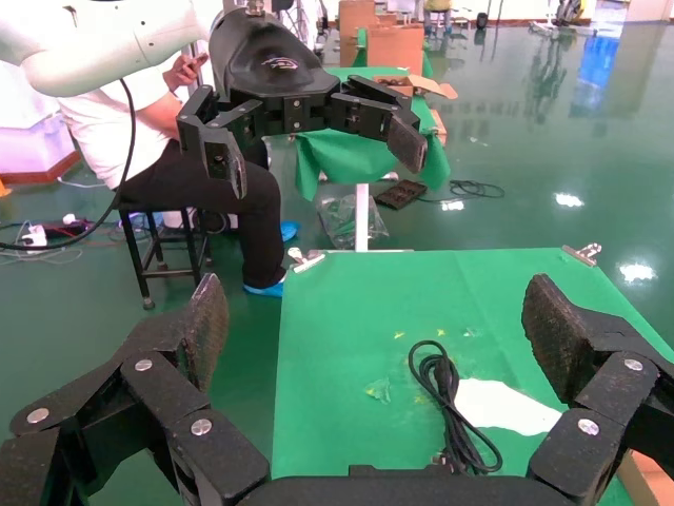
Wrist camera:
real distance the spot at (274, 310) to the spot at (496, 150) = 2.0 metres.
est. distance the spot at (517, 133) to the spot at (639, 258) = 1.6 metres.
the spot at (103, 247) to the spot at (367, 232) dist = 1.3 metres.
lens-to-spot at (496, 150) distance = 3.1 metres.
